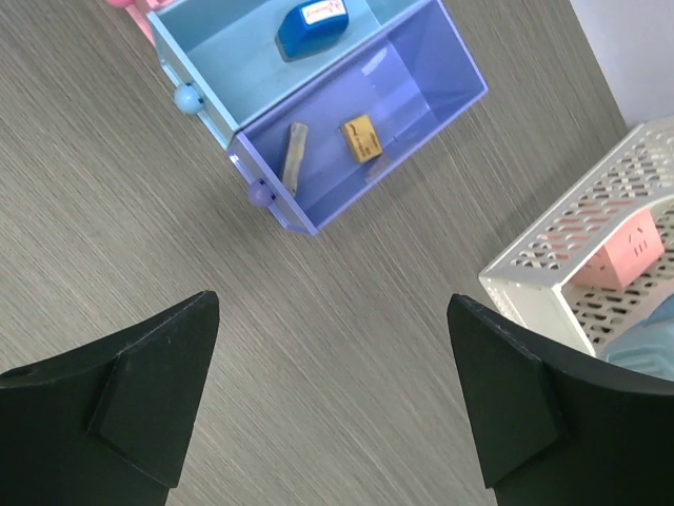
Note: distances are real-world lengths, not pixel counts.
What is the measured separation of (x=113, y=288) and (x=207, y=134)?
12.9 cm

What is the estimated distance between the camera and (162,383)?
4.07 inches

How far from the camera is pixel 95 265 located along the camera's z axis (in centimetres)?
28.4

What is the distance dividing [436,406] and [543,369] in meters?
0.322

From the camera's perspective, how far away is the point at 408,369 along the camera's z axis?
365 mm

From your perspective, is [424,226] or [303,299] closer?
[303,299]

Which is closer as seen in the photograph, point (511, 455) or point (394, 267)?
point (511, 455)

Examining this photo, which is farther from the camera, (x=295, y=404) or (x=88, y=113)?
(x=295, y=404)

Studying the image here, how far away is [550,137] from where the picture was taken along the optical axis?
399mm

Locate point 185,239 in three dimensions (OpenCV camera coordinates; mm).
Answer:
(-112, -9, 301)

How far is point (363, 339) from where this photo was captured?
1.148 feet

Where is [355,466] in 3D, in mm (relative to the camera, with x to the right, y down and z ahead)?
(15, 185, 355)

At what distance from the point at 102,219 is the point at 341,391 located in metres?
0.226

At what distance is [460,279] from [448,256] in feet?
0.084

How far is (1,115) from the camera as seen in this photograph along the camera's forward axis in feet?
0.860

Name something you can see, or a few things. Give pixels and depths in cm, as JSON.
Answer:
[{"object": "purple bin", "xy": [427, 89], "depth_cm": 34.1}]

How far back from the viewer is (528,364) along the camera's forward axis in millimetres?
86

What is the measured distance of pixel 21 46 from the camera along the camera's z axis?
263mm
